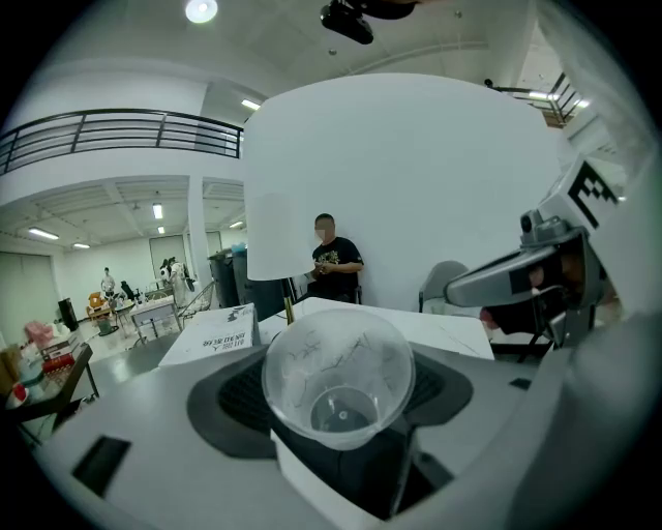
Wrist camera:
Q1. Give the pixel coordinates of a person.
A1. <333, 265>

